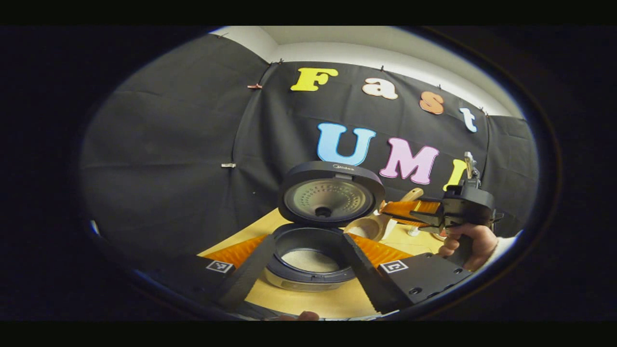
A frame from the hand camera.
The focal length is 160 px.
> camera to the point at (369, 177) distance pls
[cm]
27.5 centimeters
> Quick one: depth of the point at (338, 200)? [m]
0.361 meters
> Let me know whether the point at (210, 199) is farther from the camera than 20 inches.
Yes
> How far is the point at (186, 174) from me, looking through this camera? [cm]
63.8 centimeters
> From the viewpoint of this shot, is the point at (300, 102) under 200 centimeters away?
Yes
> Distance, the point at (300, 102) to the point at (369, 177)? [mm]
754 millimeters
